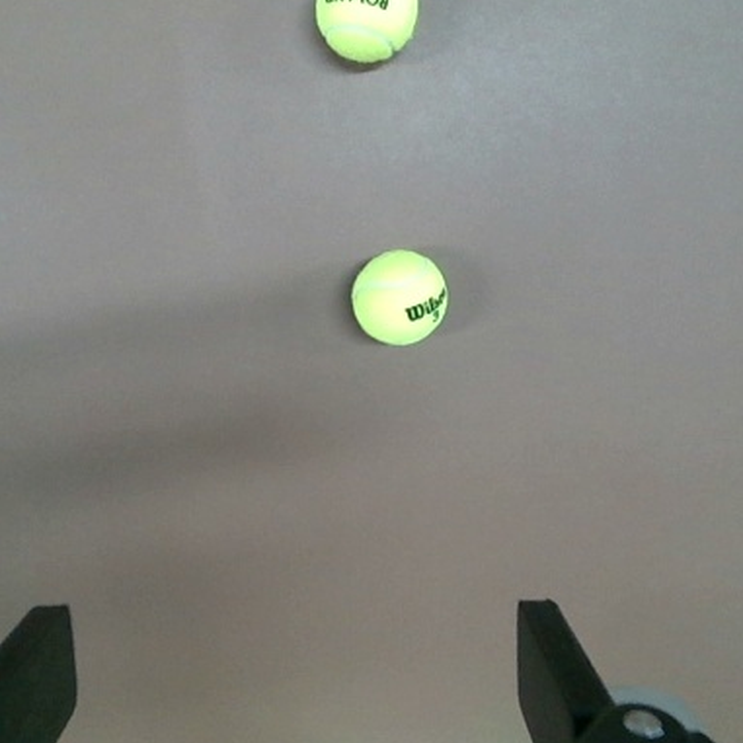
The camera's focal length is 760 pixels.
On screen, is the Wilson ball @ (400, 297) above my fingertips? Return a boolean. true
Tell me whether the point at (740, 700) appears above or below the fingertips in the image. below
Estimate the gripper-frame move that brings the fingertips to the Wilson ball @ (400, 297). right 5.1 cm / up 4.8 cm / forward 36.1 cm
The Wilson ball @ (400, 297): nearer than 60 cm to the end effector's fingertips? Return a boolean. true
